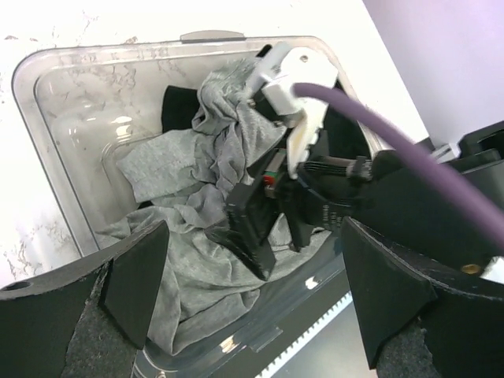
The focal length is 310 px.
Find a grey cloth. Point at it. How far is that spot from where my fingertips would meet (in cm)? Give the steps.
Where the fingertips would meet: pixel (253, 228), depth ≈ 14.9 cm
Grey cloth: pixel (184, 171), depth ≈ 34.0 cm
Forward = object depth - fingertip depth = 34.0 - 14.9 = 19.1 cm
Right of the fingertips ≈ -7.8 cm
Down from the fingertips ≈ -3.9 cm
Straight-line distance = √(forward² + right² + down²) = √(19.1² + (-7.8)² + (-3.9)²) = 21.0 cm
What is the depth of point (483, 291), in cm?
6.6
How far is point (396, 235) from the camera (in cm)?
13.8
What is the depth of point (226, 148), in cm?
34.0
